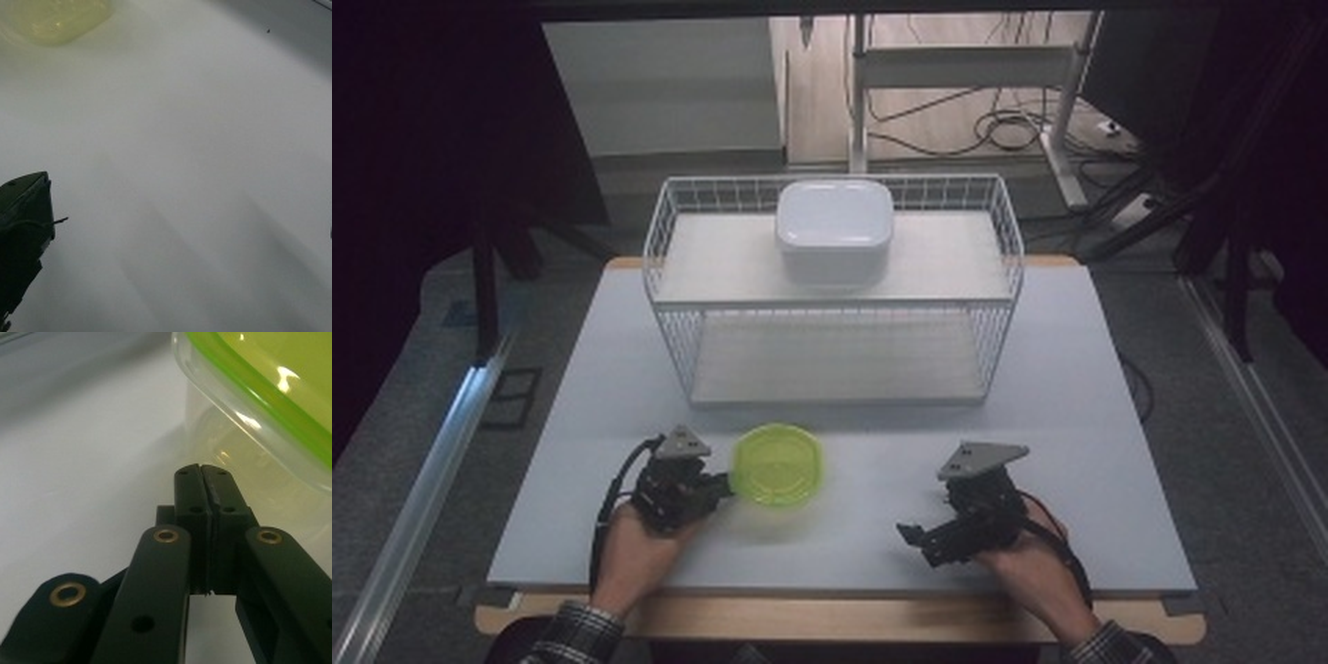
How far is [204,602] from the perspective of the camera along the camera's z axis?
109mm

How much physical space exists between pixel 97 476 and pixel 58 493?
1.6 centimetres

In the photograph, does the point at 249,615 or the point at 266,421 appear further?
the point at 266,421

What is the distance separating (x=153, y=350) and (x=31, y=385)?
0.064 metres

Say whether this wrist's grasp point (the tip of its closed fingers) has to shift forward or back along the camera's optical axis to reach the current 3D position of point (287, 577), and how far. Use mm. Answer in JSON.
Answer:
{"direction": "back", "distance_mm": 50}

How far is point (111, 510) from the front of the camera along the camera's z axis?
0.392 feet

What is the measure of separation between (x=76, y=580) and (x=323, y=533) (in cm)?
10.0

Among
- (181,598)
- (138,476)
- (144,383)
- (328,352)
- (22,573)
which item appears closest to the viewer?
(181,598)

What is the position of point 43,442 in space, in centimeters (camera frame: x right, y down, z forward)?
(-5.1, -2.4, 12.8)

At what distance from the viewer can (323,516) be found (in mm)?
121

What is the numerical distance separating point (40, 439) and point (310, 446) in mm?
121

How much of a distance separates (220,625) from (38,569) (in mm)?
68

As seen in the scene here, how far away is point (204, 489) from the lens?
0.101 m

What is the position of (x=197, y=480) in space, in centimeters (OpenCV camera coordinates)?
(1.1, -0.6, 10.8)

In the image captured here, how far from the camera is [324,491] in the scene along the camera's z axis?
5.04 inches

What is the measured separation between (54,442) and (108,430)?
0.076 ft

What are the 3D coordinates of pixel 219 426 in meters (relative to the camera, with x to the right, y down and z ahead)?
(0.025, -0.033, 0.138)

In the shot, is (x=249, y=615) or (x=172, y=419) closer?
(x=249, y=615)

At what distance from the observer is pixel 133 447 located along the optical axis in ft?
0.436

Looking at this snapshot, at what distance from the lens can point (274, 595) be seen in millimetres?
58

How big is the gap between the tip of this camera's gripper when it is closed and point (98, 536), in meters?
0.042

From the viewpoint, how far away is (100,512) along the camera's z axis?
0.119m

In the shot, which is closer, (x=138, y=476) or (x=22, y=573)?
(x=22, y=573)

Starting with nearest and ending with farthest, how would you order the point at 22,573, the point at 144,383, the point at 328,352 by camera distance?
1. the point at 22,573
2. the point at 144,383
3. the point at 328,352

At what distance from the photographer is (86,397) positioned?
0.461ft

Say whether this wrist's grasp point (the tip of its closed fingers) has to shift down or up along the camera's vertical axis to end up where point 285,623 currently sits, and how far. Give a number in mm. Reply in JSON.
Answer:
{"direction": "down", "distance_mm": 21}

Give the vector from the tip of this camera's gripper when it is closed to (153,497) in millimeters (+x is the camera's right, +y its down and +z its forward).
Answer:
(-20, -2, 13)
